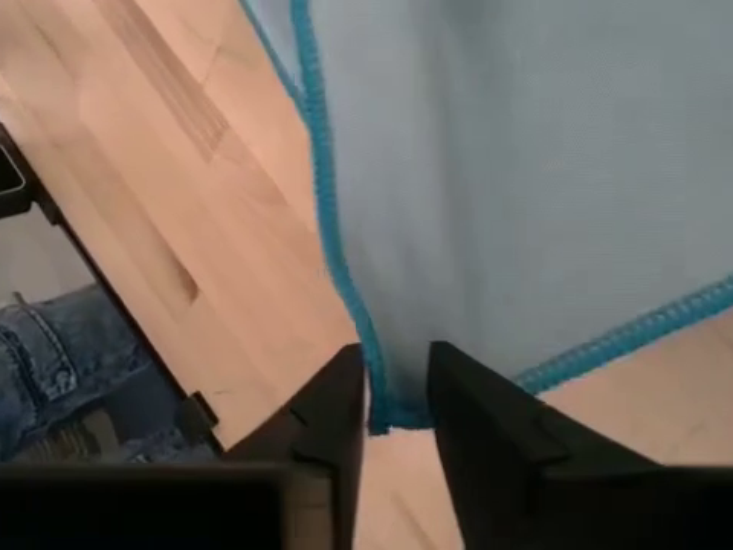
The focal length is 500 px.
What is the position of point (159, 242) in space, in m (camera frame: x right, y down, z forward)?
(-0.119, -0.019, 0.276)

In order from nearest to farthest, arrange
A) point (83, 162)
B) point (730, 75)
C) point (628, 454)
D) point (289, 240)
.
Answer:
point (628, 454) < point (730, 75) < point (289, 240) < point (83, 162)

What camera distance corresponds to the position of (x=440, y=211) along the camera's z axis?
0.442ft

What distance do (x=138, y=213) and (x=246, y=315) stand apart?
9.5cm

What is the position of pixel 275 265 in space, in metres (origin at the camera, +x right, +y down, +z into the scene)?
(-0.042, -0.004, 0.224)

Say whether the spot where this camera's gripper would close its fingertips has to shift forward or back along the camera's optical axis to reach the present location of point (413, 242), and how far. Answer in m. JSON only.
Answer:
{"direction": "forward", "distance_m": 0.022}

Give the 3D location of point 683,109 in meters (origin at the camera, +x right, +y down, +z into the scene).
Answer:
(0.070, -0.037, 0.112)

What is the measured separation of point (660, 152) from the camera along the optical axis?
117 mm

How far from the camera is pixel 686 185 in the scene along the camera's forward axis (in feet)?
0.381

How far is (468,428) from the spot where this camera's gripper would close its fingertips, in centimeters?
3.2

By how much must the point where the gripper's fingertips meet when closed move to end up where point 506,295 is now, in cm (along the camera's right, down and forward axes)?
(3.3, -1.4, 2.8)

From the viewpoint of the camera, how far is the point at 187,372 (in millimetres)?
314

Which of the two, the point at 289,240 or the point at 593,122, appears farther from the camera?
the point at 289,240

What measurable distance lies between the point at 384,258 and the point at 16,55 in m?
0.315

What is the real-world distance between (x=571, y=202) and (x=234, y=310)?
0.180 metres

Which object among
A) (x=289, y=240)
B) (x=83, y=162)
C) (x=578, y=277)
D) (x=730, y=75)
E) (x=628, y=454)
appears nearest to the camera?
(x=628, y=454)

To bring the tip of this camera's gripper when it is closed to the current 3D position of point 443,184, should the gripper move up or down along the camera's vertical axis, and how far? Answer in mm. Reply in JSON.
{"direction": "up", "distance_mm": 44}

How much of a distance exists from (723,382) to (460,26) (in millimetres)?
116

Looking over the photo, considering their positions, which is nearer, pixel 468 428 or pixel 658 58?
pixel 468 428

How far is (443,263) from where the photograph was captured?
134 mm

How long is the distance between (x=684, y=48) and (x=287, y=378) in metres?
0.205

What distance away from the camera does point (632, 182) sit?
0.121 meters

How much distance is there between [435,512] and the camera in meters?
0.218

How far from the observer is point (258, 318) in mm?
245

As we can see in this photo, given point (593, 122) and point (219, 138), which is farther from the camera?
point (219, 138)

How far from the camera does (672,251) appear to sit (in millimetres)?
121

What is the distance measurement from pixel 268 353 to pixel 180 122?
0.120 metres
